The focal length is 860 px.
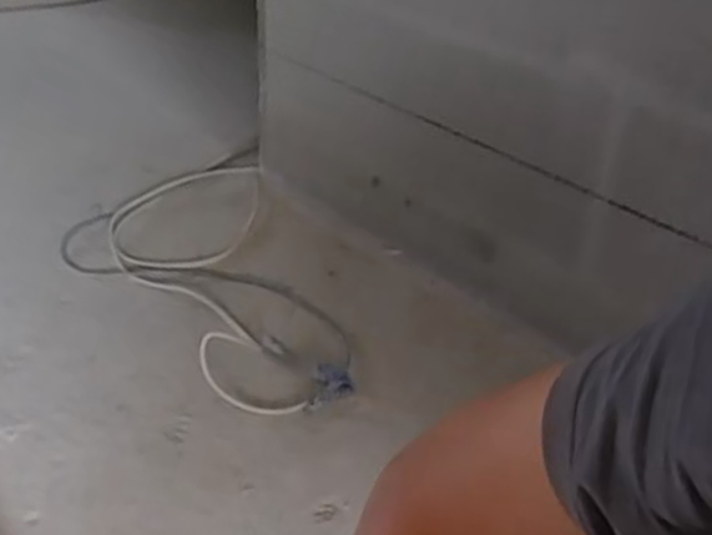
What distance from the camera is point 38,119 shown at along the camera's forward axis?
1.58m

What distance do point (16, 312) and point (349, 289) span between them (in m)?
0.41

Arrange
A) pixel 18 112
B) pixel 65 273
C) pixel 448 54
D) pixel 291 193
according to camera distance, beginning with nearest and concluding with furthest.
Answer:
1. pixel 448 54
2. pixel 65 273
3. pixel 291 193
4. pixel 18 112

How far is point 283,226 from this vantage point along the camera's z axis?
120.2 cm

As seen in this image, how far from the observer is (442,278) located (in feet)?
3.54

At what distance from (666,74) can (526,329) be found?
0.34 meters

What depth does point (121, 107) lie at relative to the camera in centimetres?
168.3

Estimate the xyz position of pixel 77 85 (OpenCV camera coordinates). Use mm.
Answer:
(-551, -361, 1714)

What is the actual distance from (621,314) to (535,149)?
198mm

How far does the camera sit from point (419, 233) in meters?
1.10

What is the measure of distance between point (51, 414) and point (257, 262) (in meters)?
0.35

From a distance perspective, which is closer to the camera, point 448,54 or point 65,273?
point 448,54

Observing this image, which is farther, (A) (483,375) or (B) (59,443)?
(A) (483,375)

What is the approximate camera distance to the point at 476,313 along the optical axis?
1028 millimetres

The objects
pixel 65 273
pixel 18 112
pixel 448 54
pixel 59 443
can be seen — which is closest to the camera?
pixel 59 443

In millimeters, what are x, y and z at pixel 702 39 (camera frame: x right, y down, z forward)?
(286, -188, 706)

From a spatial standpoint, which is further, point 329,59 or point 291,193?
point 291,193

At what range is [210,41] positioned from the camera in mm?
1884

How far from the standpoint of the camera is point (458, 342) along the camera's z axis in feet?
3.37

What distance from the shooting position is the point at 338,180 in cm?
121.0

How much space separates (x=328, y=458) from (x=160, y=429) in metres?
0.18

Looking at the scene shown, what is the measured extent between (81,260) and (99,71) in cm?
74.4

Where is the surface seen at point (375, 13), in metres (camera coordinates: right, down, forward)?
(0.024, -0.308, 1.041)
